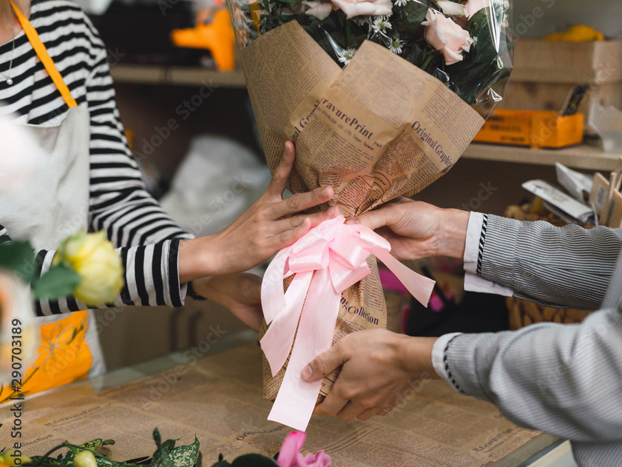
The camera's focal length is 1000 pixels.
width of the pink ribbon bow in scene: 0.2 metres
the yellow object on shelf at (x=532, y=129) distance from viewpoint: 1.7 metres
the yellow object on shelf at (x=532, y=129) distance from the pink ribbon bow at (x=321, y=305): 0.7 metres
the pink ribbon bow/the cardboard box at (x=574, y=69) farther from lens: the cardboard box
